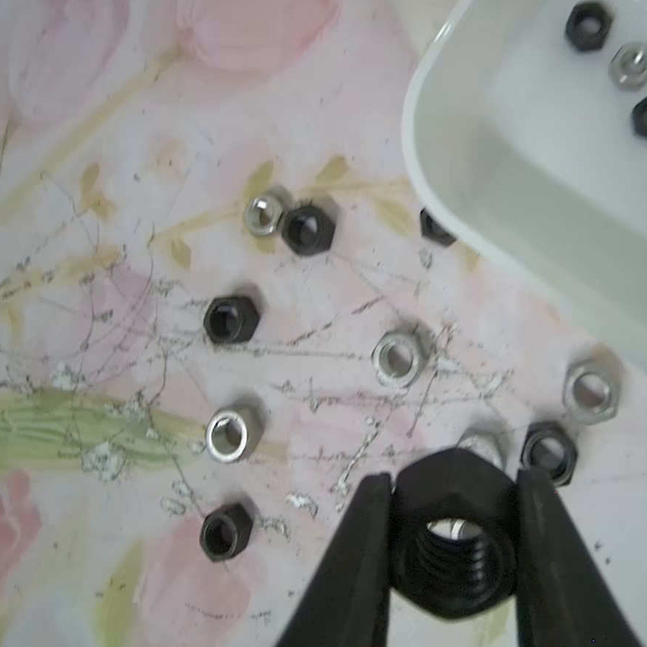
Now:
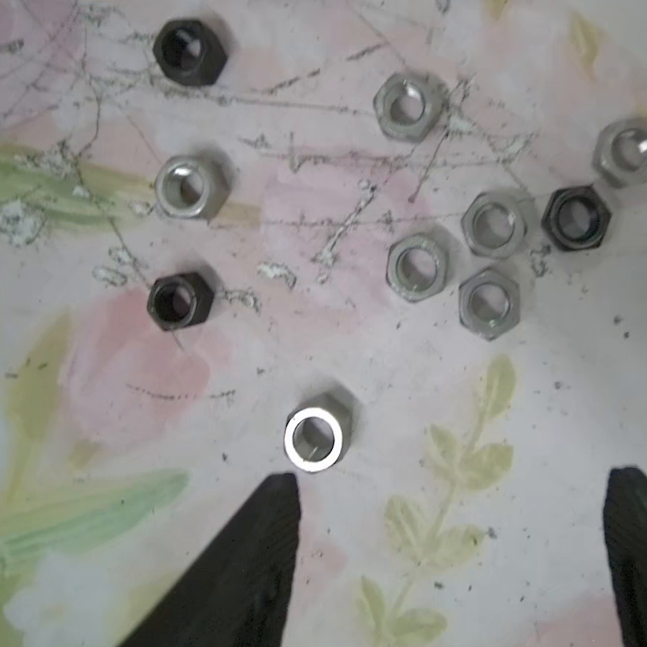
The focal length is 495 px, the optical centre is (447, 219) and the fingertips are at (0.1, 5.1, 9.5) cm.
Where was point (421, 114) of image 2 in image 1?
[409, 367]
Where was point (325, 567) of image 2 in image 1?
out of view
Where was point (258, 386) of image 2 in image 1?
[288, 607]
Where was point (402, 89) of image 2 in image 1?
[393, 348]
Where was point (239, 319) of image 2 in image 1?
[273, 544]
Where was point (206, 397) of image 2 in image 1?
[248, 617]
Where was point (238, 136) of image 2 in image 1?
[269, 383]
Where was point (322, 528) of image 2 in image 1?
out of view
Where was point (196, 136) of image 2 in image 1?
[237, 384]
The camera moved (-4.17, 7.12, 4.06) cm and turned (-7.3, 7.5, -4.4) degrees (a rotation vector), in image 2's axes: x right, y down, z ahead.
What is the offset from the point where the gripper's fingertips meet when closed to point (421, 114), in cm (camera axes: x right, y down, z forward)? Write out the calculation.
In image 1: (409, 367)
Lens distortion: small, but non-square pixels can throw off triangulation
Depth: about 19.7 cm
Right of the camera: about -1.0 cm
Down from the camera: about -3.9 cm
Offset = (right, down, depth) - fingertips = (-1.0, -3.9, 19.7) - (0.1, 5.1, 9.5) = (-1.1, -9.0, 10.2) cm
Between the fingers? no
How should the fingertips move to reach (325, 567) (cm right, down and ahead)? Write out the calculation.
In image 1: out of view, so can't triangulate
Depth: about 19.8 cm
Right of the camera: about -4.9 cm
Down from the camera: about 13.0 cm
Offset = (right, down, depth) - fingertips = (-4.9, 13.0, 19.8) - (0.1, 5.1, 9.5) = (-5.0, 7.9, 10.3) cm
Between the fingers? no
